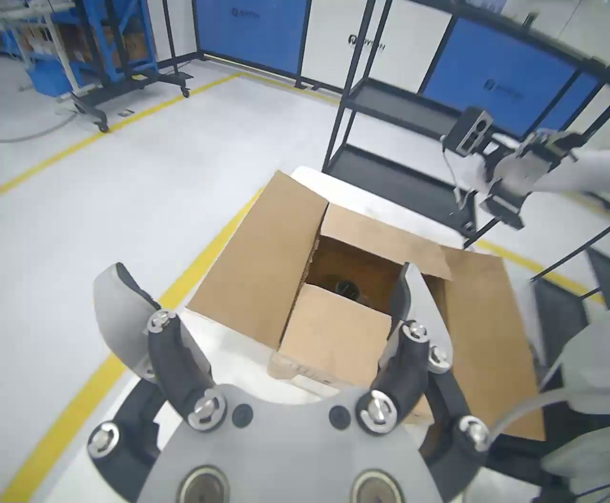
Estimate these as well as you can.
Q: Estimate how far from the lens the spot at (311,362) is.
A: 10.9 inches.
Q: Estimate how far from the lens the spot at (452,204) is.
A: 44.1 inches.
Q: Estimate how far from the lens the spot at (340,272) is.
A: 21.5 inches.
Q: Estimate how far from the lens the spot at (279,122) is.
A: 88.4 inches.
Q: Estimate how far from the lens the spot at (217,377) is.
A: 15.3 inches.
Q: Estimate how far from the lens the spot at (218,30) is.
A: 108.0 inches.
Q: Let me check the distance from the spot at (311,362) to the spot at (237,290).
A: 5.0 inches.
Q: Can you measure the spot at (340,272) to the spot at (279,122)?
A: 86.3 inches.
